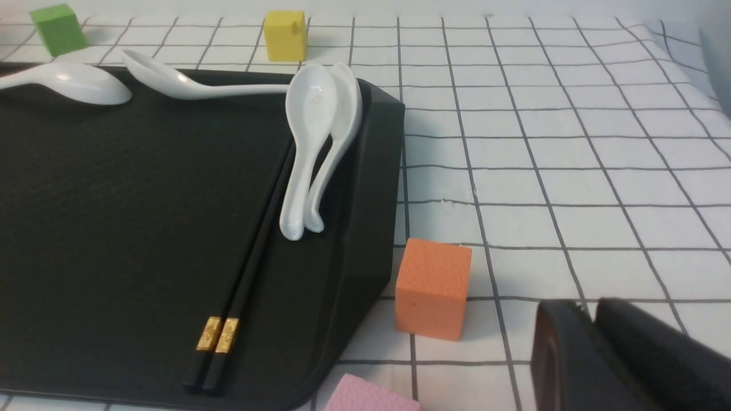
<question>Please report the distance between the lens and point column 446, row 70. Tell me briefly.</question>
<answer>46.6 centimetres.</answer>
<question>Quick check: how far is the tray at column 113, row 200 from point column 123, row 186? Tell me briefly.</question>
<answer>Close to 1.4 centimetres.</answer>
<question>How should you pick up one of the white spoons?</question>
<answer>Grip it gently by the handle</answer>
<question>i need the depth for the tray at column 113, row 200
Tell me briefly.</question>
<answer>I'd estimate 33.6 centimetres.</answer>
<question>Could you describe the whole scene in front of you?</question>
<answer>A black tray holding white spoons and a pair of black chopsticks with gold-coloured ends sits on a white surface marked with a dark grid. Green, yellow, orange and pink blocks are spread around it. Part of a dark gripper shows at the lower right.</answer>
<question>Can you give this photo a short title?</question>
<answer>Spoons and chopsticks on a grid</answer>
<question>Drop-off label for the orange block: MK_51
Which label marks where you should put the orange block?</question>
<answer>MK_51</answer>
